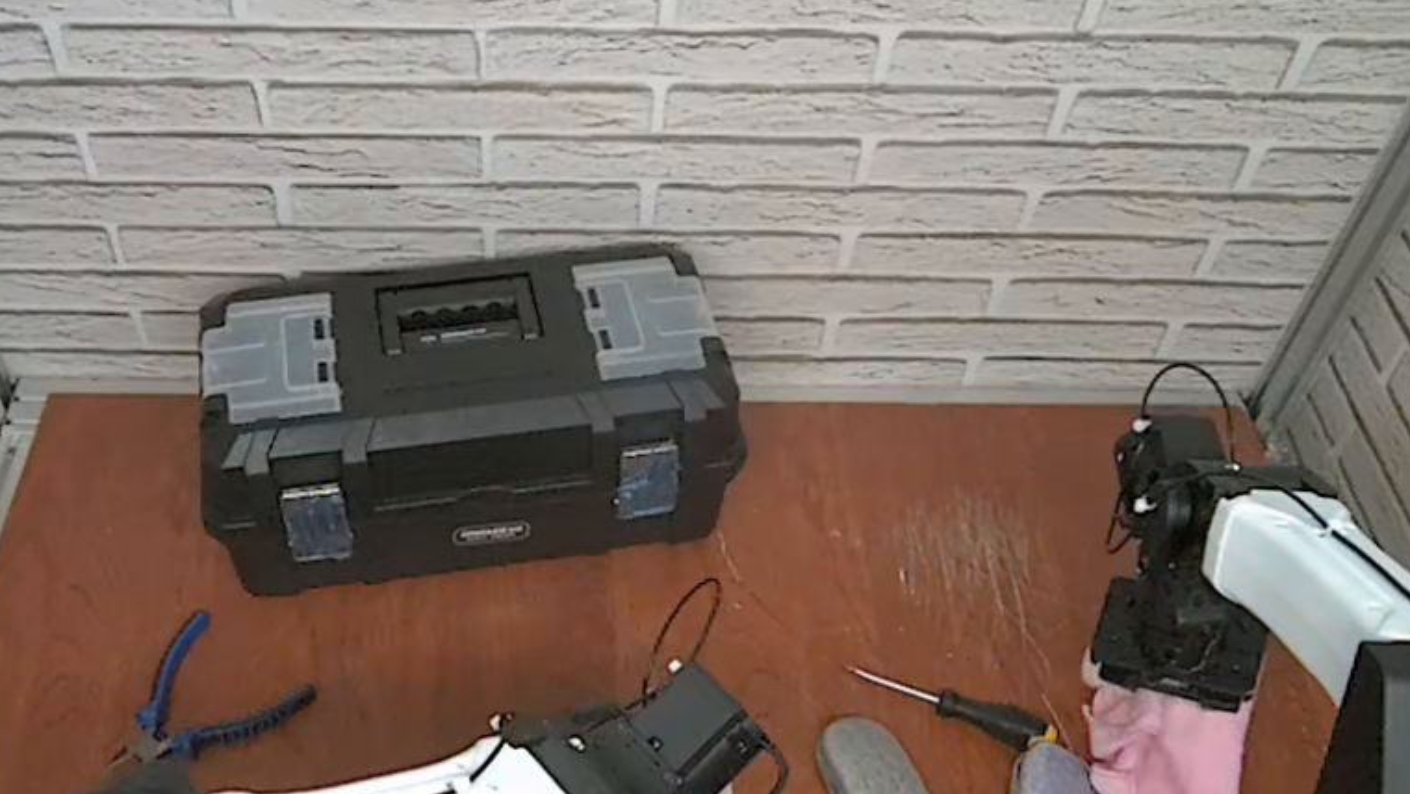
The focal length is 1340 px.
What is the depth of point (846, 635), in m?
1.066
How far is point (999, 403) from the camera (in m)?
1.235
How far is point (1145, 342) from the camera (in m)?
1.228
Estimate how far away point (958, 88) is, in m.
1.036
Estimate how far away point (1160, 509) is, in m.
0.759
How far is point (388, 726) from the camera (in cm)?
102.2
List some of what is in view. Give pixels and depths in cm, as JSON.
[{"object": "black plastic toolbox", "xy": [457, 416], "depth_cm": 97.4}]
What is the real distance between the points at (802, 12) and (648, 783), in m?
0.604
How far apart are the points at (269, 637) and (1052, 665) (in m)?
0.616
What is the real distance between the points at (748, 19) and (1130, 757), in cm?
60.6
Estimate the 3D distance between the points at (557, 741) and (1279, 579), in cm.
36.9
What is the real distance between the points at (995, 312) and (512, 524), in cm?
49.2
